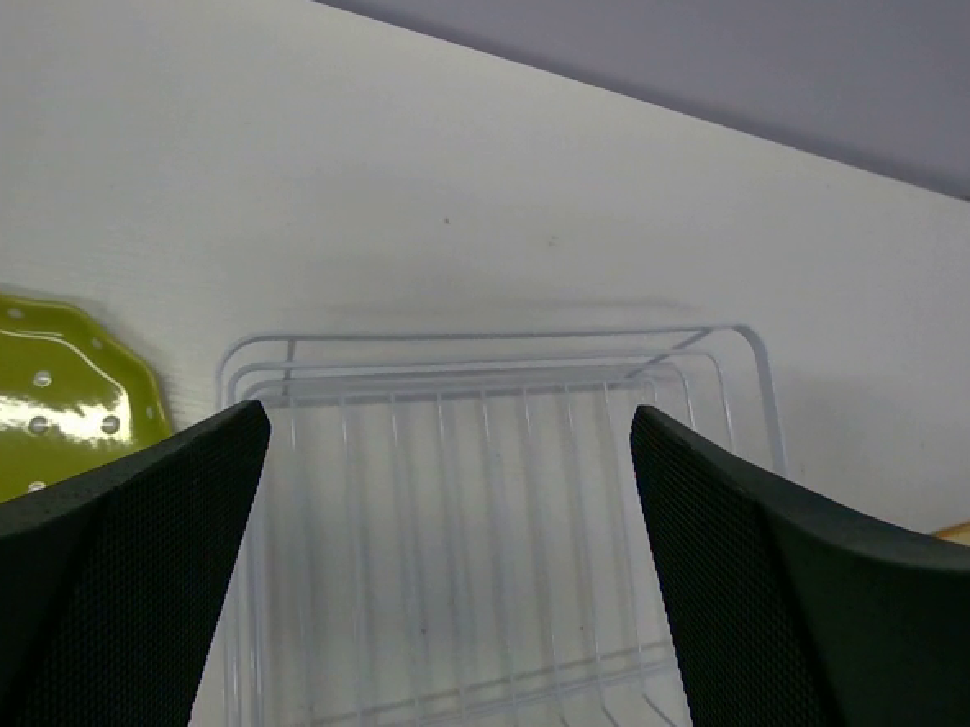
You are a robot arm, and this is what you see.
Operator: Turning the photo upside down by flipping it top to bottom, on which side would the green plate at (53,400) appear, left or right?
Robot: Left.
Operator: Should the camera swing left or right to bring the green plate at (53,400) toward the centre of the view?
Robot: Left.
